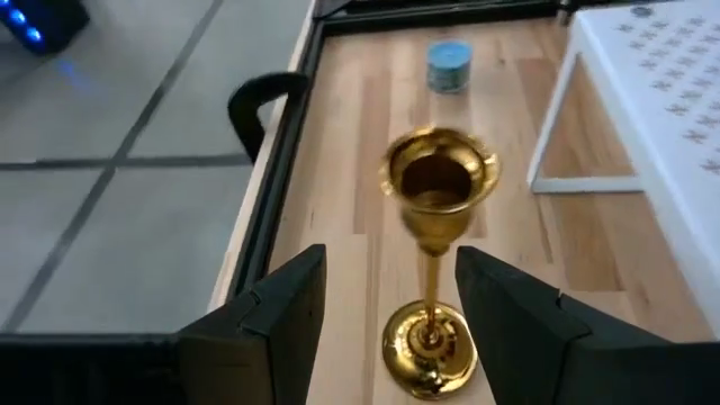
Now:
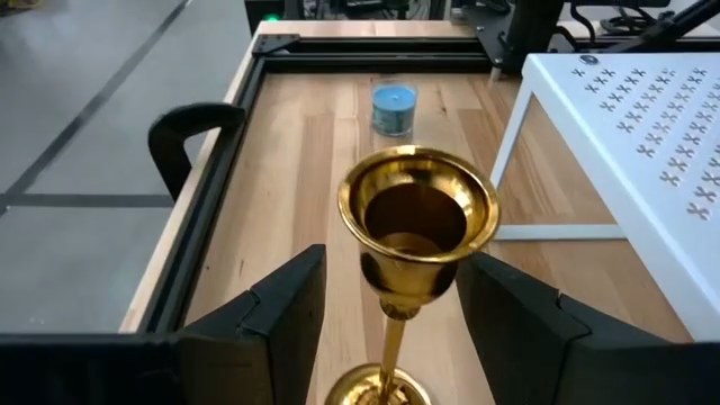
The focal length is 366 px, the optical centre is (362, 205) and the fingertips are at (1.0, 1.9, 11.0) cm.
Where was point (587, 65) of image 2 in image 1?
[638, 19]
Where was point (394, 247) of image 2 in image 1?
[423, 203]
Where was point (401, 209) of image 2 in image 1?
[427, 175]
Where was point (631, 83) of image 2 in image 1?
[683, 36]
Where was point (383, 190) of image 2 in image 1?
[412, 161]
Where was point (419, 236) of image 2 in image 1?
[445, 192]
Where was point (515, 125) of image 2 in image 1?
[563, 80]
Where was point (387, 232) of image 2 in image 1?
[420, 191]
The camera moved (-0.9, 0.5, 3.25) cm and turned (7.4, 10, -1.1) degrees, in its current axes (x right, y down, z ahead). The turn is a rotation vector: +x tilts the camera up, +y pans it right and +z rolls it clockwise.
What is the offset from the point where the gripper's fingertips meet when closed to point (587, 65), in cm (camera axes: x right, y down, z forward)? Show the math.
Match in image 1: (638, 19)
Lens distortion: small
Corrected for the turn = (638, 19) rotated by (-7.4, -10, 1.1) degrees = (541, 94)
Parallax in x = 541 - 587 = -46 px
Pixels from centre = 541 - 362 = 179 px
Depth = (focal length × move right - pixels from centre × move ahead) / parallax = (366 × (-0.9) - 179 × 3.25) / (-46) = (-329.4 - 581.75) / (-46) = -911.15 / (-46) = 19.8 cm
Right of the camera ≈ 12.3 cm
Down from the camera ≈ -7.7 cm
Offset = (right, down, depth) - fingertips = (12.3, -7.7, 19.8) - (1.0, 1.9, 11.0) = (11.3, -9.6, 8.8) cm
Between the fingers? no
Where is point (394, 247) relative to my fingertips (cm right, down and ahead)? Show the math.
Match in image 1: (423, 203)
Lens distortion: small
Corrected for the turn = (423, 203) rotated by (-7.4, -10, 1.1) degrees = (358, 251)
Parallax in x = 358 - 394 = -36 px
Pixels from centre = 358 - 362 = -4 px
Depth = (focal length × move right - pixels from centre × move ahead) / parallax = (366 × (-0.9) - (-4) × 3.25) / (-36) = (-329.4 - (-13)) / (-36) = -316.4 / (-36) = 8.8 cm
Right of the camera = (x - centre x) × depth / focal length = (394 - 362) × 8.8 / 366 = 0.8 cm
Down from the camera = (y - centre y) × depth / focal length = (247 - 205) × 8.8 / 366 = 1.0 cm
Offset = (right, down, depth) - fingertips = (0.8, 1.0, 8.8) - (1.0, 1.9, 11.0) = (-0.2, -0.9, -2.2) cm
Between the fingers? maybe
